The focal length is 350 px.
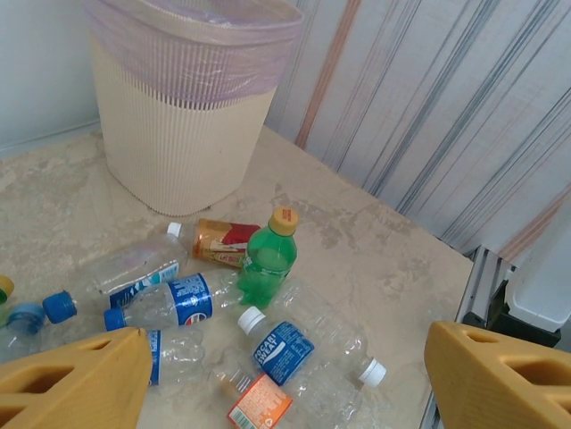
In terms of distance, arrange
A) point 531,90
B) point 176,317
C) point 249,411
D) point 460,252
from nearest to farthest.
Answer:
point 249,411, point 176,317, point 531,90, point 460,252

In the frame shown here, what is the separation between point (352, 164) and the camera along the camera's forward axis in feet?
2.721

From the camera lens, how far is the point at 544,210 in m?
0.643

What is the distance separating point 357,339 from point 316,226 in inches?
9.82

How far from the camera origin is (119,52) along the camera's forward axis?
395 millimetres

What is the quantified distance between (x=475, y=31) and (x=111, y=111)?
0.601 metres

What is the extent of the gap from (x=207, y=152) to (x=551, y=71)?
0.562m

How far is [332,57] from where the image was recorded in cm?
74.8

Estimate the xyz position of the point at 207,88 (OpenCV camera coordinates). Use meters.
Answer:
(-0.086, -0.142, 0.401)

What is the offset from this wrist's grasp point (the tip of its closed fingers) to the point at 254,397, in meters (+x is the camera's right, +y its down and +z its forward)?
(-0.027, 0.146, 0.244)

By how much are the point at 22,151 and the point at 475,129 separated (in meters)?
0.796

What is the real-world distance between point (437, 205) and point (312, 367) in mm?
519

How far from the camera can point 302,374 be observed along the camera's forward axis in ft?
1.227

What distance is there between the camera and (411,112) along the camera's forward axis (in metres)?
0.702

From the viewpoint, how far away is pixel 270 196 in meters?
0.658

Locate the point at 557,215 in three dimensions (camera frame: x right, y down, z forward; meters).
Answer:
(0.285, 0.004, 0.355)

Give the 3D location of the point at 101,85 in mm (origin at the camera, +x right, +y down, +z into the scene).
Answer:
(-241, -169, 459)

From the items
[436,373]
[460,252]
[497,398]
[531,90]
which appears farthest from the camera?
[460,252]

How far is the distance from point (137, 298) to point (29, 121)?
1.535 ft

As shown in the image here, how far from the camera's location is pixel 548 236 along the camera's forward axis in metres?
0.361

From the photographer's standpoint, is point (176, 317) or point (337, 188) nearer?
point (176, 317)

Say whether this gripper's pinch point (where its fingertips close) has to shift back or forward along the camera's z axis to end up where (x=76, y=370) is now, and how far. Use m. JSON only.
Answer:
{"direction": "back", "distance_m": 0.026}

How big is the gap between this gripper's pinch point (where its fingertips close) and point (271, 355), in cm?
31.0

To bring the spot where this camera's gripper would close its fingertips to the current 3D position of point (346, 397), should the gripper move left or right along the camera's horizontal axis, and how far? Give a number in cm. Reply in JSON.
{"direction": "right", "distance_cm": 6.7}

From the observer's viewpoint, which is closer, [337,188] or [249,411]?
[249,411]

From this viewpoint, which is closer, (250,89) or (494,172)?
(250,89)

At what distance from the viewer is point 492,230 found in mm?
711
